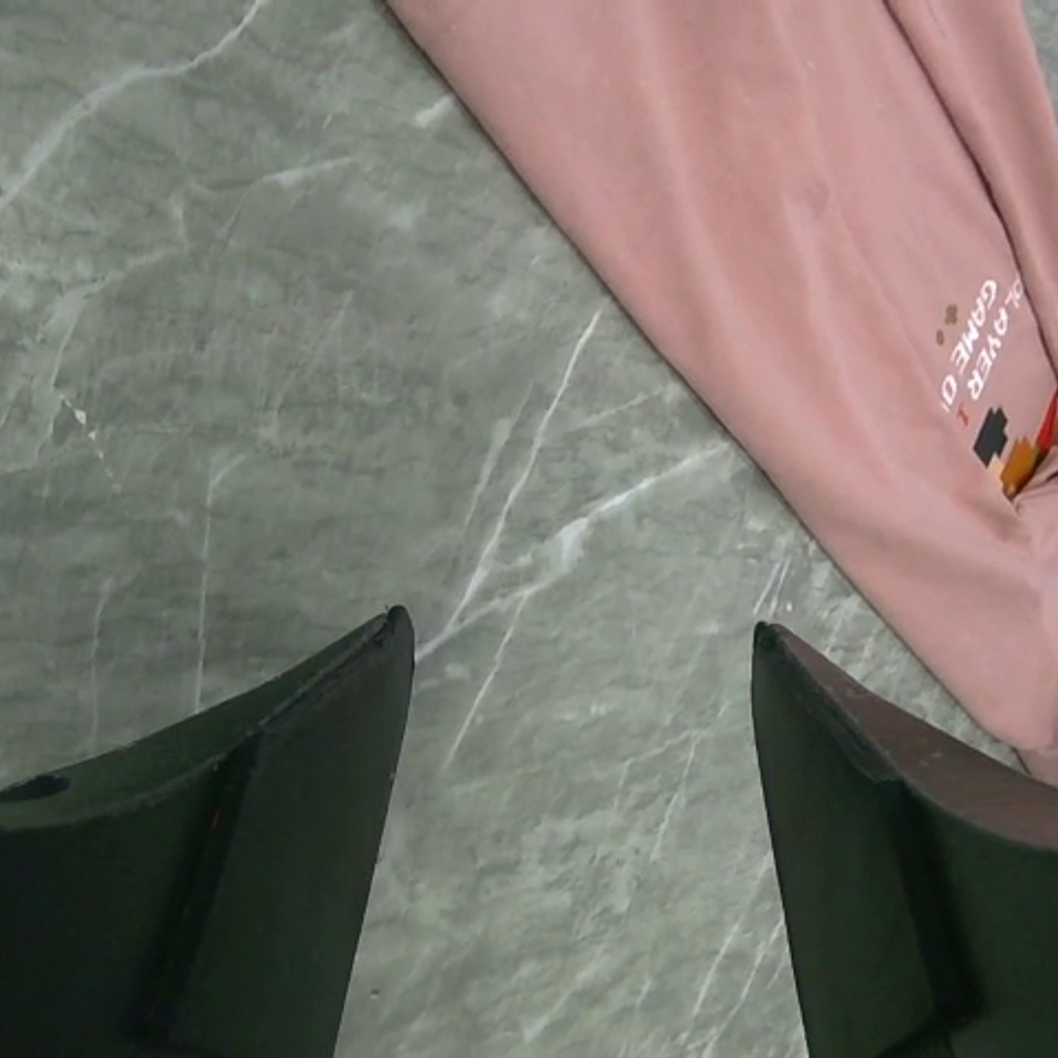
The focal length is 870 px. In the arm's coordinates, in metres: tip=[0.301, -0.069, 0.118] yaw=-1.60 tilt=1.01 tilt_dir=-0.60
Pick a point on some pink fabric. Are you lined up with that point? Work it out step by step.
Pink fabric: at (805, 186)
Spot straight below the gripper: (328, 570)
Error right in the picture: about 0.183 m
Error up in the picture: about 0.135 m
Picture right, in the arm's axes = (cos(yaw), sin(yaw)) = (cos(-1.60), sin(-1.60)) = (-0.029, -1.000)
Picture up, in the arm's axes = (-sin(yaw), cos(yaw)) = (1.000, -0.029)
Move = error right * picture right + error up * picture up = 0.183 * (-0.029, -1.000) + 0.135 * (1.000, -0.029) = (0.130, -0.187) m
Target = tip + move = (0.301, -0.069) + (0.130, -0.187) = (0.431, -0.256) m
Distance to move = sqrt(0.130^2 + (-0.187)^2) = 0.228 m
Lined up (within 0.02 m)? 0.228 >= 0.02, so no
